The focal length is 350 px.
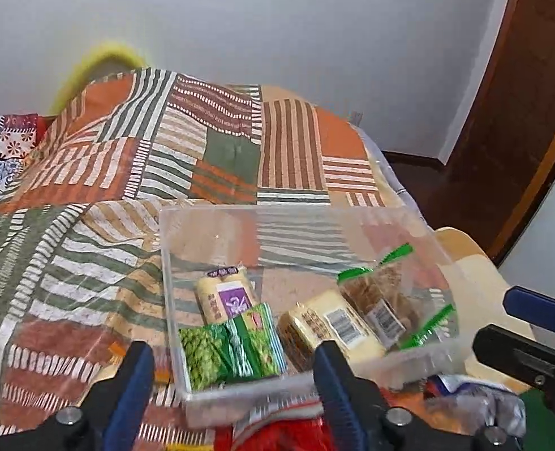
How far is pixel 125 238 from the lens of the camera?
1.047 ft

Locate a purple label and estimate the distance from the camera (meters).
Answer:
[227, 297], 0.266 meters

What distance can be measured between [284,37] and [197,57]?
40.6 cm

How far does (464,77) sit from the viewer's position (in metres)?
1.904

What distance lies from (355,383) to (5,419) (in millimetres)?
249

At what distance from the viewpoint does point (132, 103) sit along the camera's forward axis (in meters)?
0.562

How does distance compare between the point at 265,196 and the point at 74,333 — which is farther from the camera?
the point at 265,196

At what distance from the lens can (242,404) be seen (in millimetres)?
184

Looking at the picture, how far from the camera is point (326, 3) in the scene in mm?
1372

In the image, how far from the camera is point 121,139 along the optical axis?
1.596ft

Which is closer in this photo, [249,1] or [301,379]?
[301,379]

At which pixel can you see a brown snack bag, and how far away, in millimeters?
(377,296), 288 millimeters

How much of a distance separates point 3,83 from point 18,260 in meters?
1.375

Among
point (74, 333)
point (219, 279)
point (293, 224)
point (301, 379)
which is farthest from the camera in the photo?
point (293, 224)

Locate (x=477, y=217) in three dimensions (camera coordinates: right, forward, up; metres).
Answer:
(1.279, 1.959, 0.079)

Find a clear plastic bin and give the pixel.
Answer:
(177, 290)

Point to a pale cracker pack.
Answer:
[331,333]

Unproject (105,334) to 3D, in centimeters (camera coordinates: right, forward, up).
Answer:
(-12.8, 22.9, -8.0)

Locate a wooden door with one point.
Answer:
(534, 63)

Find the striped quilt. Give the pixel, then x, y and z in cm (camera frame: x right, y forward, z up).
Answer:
(20, 290), at (-20.9, 22.4, -4.9)

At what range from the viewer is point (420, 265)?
0.323 metres

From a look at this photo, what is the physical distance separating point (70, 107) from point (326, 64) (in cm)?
130.1

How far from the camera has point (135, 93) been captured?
0.622 metres
